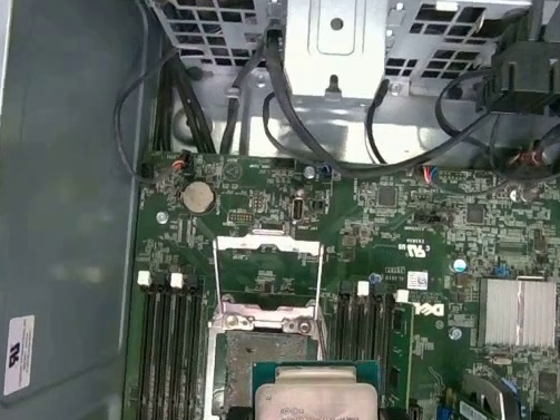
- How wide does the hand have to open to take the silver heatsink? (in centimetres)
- roughly 5 cm
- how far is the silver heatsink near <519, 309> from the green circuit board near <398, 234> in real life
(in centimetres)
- They're about 9 cm apart.
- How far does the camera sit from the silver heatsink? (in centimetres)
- Approximately 27 cm.
